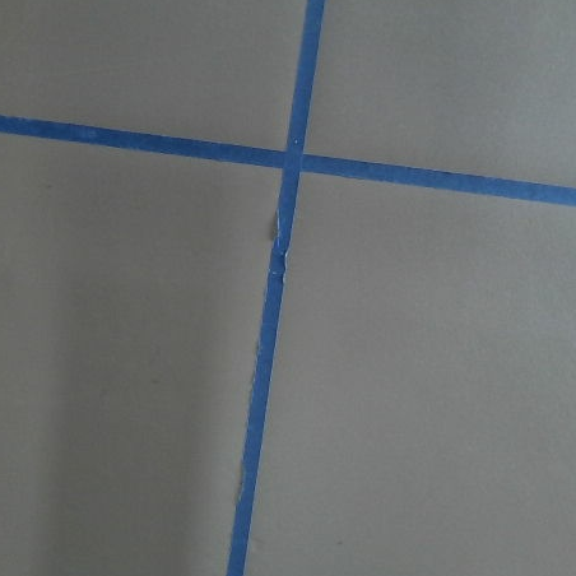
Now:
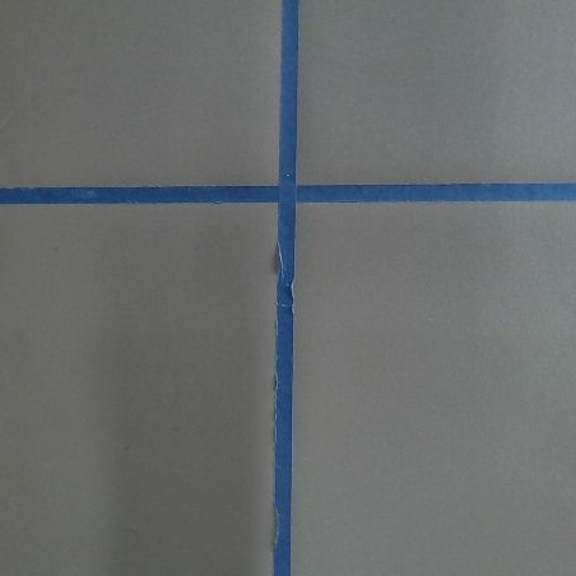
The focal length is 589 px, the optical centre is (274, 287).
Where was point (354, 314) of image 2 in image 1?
[344, 290]
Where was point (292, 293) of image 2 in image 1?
[285, 262]
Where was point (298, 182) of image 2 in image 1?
[305, 151]
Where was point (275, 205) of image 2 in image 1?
[279, 171]
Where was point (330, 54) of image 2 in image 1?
[355, 21]
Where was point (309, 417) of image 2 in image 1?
[286, 384]
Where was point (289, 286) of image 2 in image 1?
[283, 254]
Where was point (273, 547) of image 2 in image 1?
[236, 502]
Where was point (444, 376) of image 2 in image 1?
[421, 360]
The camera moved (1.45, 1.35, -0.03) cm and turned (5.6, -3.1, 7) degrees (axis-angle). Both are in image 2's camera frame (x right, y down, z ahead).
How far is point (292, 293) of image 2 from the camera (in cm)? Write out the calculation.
Match in image 1: (285, 262)
Lens distortion: small
Corrected for the turn = (285, 262) rotated by (-5.6, 3.1, -7) degrees = (317, 316)
Shift in x = 317 − 292 = 25 px
Pixels from centre = 317 − 274 = 43 px
Depth = (focal length × move right − pixels from centre × move ahead) / shift = (589 × 1.45 − 43 × (-0.03)) / 25 = (854.05 − (-1.29)) / 25 = 855.34 / 25 = 34.2 cm
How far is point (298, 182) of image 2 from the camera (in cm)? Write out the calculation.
Match in image 1: (305, 151)
Lens distortion: small
Corrected for the turn = (305, 151) rotated by (-5.6, 3.1, -7) degrees = (323, 205)
Shift in x = 323 − 298 = 25 px
Pixels from centre = 323 − 274 = 49 px
Depth = (focal length × move right − pixels from centre × move ahead) / shift = (589 × 1.45 − 49 × (-0.03)) / 25 = (854.05 − (-1.47)) / 25 = 855.52 / 25 = 34.2 cm
